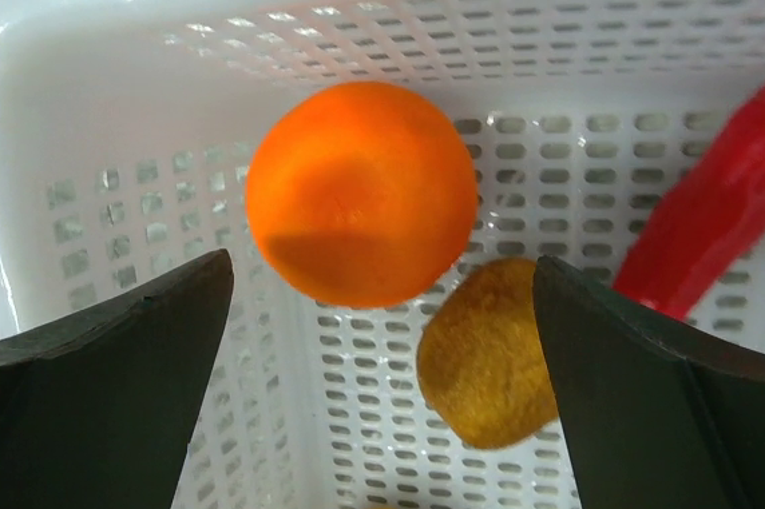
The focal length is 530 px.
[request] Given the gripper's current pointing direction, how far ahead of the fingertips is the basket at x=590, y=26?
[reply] 27 mm
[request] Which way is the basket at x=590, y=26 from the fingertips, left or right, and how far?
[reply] right by 50 mm
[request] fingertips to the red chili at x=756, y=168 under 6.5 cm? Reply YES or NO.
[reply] NO
